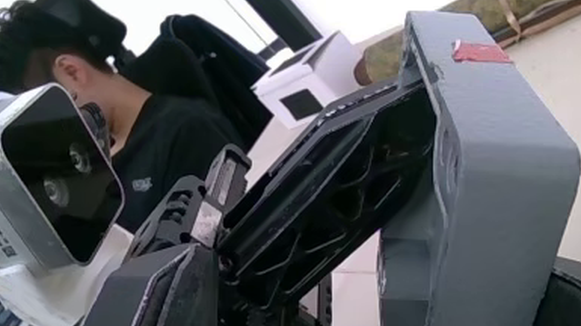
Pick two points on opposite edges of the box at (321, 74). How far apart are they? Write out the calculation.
Real size: about 13.0 cm
Edge pixels: (269, 108), (357, 51)
Apparent size = sqrt((357 - 269)^2 + (108 - 51)^2) = 105 px
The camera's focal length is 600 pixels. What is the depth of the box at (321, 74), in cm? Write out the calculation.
Depth = focal length * real size / apparent size = 600 * 13.0 / 105 = 74.3 cm
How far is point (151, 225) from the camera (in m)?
0.175
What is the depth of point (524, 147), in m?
0.074
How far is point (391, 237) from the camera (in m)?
0.124
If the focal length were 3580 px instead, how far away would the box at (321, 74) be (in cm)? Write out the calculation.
Depth = focal length * real size / apparent size = 3580 * 13.0 / 105 = 443.2 cm
